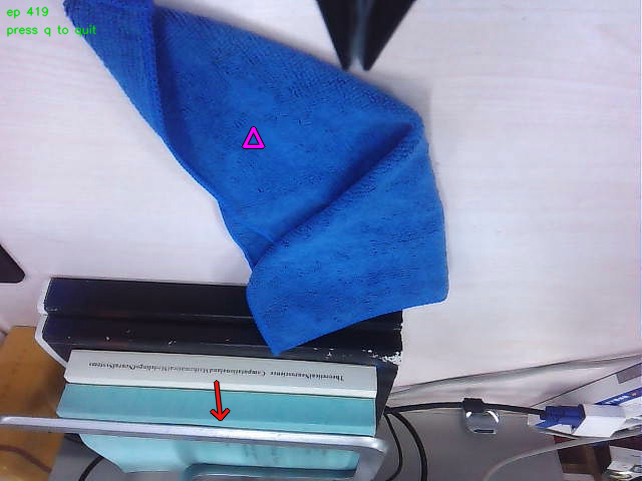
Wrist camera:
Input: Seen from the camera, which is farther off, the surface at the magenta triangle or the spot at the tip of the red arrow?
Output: the spot at the tip of the red arrow
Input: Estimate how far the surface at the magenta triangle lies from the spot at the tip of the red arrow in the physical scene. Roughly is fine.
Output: about 23 cm
